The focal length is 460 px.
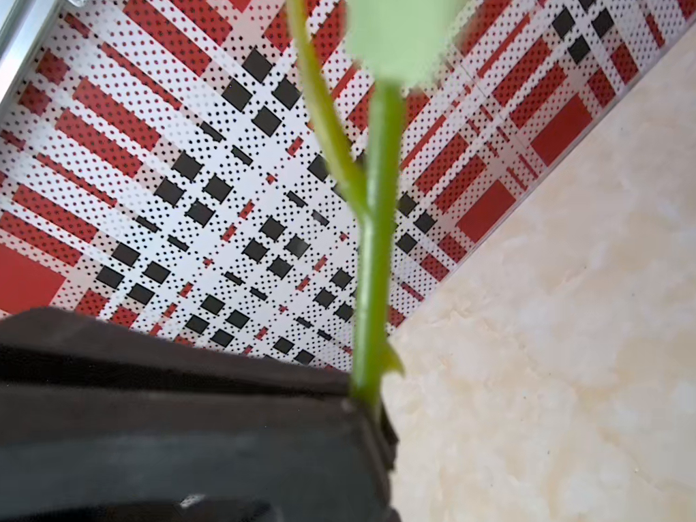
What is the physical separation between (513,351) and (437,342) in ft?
0.29

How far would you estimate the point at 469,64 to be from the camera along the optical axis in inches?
18.42

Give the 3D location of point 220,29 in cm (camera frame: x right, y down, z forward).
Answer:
(-10.8, -18.1, 39.8)

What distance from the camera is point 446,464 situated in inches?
15.08

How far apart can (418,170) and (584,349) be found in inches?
9.66

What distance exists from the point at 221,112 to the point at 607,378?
1.241ft

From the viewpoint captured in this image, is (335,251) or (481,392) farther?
(335,251)

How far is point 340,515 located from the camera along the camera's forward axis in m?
0.07

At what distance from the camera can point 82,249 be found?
1.485 feet

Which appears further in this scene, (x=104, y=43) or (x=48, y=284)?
(x=48, y=284)

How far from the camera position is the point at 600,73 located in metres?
0.50

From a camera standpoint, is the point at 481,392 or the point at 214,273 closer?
the point at 481,392

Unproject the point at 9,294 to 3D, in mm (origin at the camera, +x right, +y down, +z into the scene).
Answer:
(-336, 32, 455)

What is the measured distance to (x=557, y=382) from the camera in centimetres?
34.8

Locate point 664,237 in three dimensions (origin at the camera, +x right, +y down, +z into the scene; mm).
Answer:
(238, -15, 344)

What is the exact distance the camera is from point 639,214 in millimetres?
370

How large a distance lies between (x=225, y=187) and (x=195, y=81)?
0.09 m

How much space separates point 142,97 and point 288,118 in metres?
0.13

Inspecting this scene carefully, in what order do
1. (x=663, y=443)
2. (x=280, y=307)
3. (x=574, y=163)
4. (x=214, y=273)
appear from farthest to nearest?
(x=280, y=307)
(x=214, y=273)
(x=574, y=163)
(x=663, y=443)

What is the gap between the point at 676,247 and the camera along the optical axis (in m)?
0.33

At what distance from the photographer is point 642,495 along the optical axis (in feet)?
0.89

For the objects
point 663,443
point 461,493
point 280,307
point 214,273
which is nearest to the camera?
point 663,443

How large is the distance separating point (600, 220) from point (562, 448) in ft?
0.61
